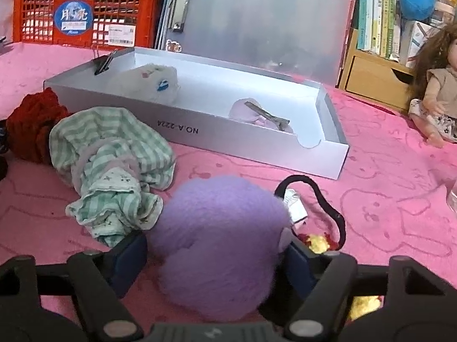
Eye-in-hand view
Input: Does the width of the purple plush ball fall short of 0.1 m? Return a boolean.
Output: true
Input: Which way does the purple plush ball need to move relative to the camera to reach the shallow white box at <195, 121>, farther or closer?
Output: farther
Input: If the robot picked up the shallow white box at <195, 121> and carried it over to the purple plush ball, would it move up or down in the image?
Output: down
